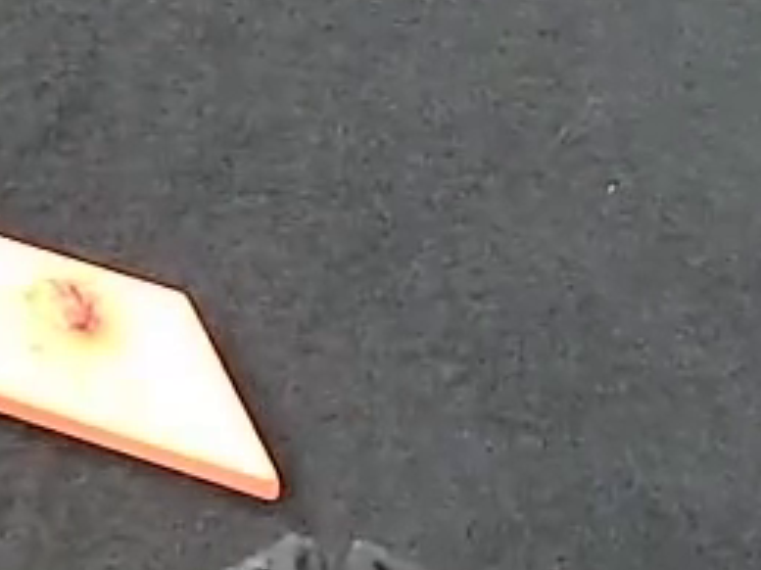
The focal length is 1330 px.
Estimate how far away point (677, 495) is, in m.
0.203
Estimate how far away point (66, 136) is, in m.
0.228
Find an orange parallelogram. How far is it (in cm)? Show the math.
Position in the image: (66, 345)
Edge pixels: (62, 433), (115, 271)
Size in pixels = sqrt((115 - 62)^2 + (433 - 271)^2) = 170 px
True size ≈ 2.6 cm
Depth = focal length * true size / size in pixels = 1330 * 2.6 / 170 = 20.3 cm
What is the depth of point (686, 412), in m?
0.210
